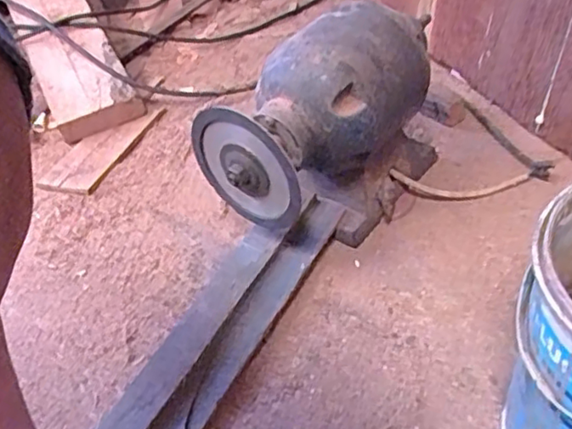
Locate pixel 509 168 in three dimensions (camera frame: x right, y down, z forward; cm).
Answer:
(25.2, -5.2, 73.2)

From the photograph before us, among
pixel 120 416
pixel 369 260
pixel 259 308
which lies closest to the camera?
pixel 120 416

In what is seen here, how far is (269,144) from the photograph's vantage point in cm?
51.3

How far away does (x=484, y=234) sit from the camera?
0.655 meters

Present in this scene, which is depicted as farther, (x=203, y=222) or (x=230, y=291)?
(x=203, y=222)

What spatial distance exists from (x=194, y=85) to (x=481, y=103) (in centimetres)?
40.2

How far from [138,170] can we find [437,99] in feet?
1.241

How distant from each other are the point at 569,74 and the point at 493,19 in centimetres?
12.9

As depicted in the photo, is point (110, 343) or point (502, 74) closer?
point (110, 343)

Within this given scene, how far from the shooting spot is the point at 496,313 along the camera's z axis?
0.567 m

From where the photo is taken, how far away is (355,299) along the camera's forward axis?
23.46 inches

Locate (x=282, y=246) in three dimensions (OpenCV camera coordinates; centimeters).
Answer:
(-0.3, 3.1, 61.4)

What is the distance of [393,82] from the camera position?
579 millimetres

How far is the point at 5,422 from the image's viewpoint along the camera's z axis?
32.5 centimetres

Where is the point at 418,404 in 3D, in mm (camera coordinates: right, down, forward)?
(104, 149, 508)

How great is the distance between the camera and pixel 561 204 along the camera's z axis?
393 millimetres

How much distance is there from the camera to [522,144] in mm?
777

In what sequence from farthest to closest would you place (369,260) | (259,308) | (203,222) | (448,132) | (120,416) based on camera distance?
(448,132) → (203,222) → (369,260) → (259,308) → (120,416)

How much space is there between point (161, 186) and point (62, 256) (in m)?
0.142

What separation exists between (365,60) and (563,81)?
0.292 meters

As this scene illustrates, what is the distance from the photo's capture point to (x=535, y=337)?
1.250ft

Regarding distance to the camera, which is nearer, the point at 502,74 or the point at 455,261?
the point at 455,261

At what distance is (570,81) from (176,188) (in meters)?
0.464
